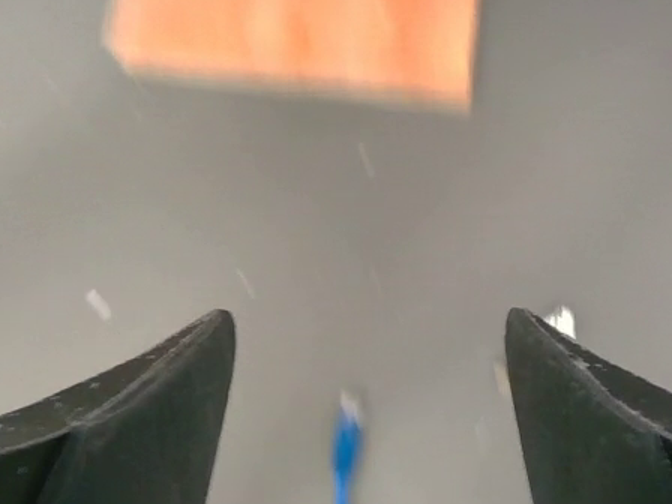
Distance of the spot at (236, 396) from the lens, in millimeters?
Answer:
354 mm
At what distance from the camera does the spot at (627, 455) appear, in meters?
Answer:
0.078 m
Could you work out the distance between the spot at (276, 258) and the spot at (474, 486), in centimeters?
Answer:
17.9 cm
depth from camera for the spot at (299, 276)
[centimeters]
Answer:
35.9 cm
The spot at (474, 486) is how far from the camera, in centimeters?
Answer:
34.1 cm
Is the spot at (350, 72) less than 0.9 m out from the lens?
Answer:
Yes
